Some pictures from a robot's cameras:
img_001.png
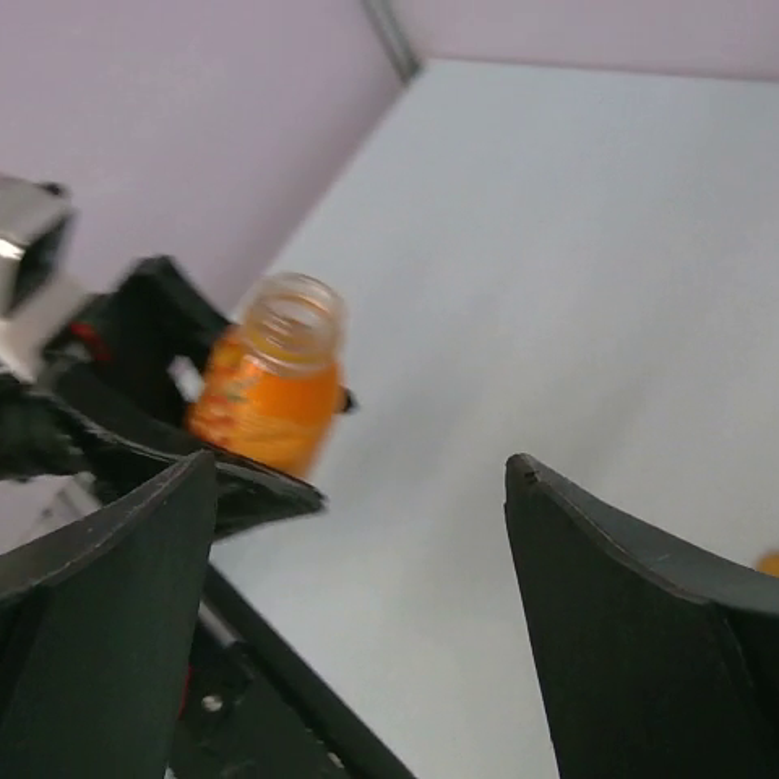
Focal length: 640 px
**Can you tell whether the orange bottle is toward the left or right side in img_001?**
left

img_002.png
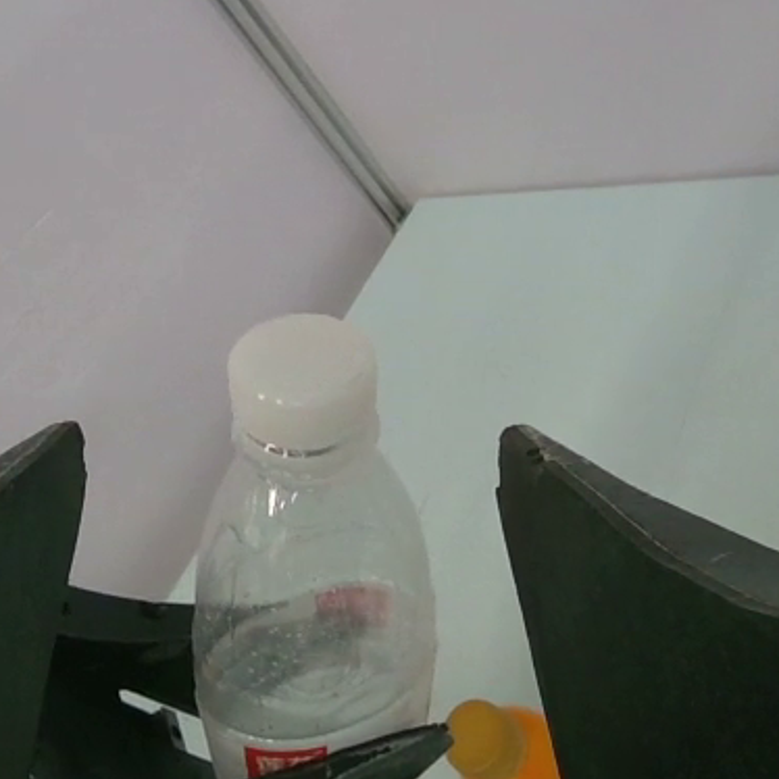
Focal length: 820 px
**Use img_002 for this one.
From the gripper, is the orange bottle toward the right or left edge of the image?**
right

